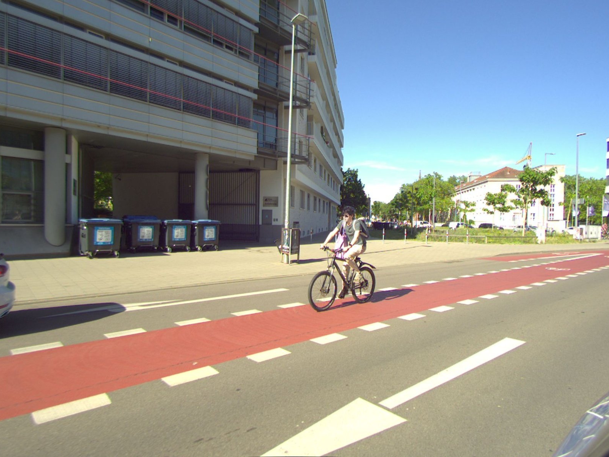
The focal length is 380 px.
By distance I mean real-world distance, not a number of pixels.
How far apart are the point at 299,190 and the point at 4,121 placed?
1822cm

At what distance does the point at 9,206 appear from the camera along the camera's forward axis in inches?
492

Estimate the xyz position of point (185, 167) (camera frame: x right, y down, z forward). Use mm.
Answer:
(-7197, -3574, 22682)

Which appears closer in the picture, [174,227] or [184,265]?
[184,265]

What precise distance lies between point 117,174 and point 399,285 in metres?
22.6

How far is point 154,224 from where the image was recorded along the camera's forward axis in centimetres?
1486

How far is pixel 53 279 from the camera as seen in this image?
8.99 m

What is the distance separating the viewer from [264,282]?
392 inches

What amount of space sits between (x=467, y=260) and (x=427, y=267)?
13.6 ft

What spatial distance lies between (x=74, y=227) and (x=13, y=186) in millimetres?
2347

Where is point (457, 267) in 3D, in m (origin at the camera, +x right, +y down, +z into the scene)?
(5.49, 1.36, 13.74)

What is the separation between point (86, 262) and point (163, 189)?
14.0m

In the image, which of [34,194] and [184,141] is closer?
[34,194]

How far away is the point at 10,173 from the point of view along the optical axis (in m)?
12.5

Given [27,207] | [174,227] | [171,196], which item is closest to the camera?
[27,207]

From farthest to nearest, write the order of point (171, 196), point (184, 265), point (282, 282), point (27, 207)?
1. point (171, 196)
2. point (27, 207)
3. point (184, 265)
4. point (282, 282)

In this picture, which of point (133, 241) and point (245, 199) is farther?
point (245, 199)

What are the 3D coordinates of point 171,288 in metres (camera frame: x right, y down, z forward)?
(-3.07, 1.33, 8.65)

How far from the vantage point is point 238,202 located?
77.2 ft

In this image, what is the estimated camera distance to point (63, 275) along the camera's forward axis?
30.9ft

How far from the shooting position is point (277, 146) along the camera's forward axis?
20365 mm

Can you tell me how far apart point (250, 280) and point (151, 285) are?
8.13 ft

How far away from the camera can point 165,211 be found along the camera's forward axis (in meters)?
24.9
